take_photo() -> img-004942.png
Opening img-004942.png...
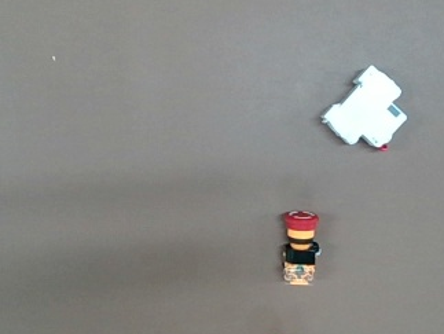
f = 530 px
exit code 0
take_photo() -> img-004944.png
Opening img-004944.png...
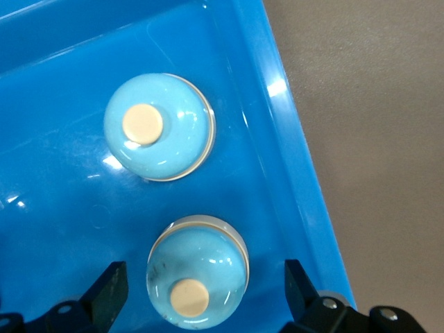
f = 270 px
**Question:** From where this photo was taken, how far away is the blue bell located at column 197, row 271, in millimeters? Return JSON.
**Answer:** {"answer_mm": 135}

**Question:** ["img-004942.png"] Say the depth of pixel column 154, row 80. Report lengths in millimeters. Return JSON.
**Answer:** {"answer_mm": 594}

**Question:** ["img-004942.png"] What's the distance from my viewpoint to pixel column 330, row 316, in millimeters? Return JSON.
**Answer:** {"answer_mm": 605}

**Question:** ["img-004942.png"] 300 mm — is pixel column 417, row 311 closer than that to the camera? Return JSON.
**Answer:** {"answer": false}

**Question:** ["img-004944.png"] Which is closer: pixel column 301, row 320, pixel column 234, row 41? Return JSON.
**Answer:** {"answer": "pixel column 301, row 320"}

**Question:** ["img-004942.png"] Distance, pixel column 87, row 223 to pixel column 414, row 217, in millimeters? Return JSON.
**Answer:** {"answer_mm": 371}

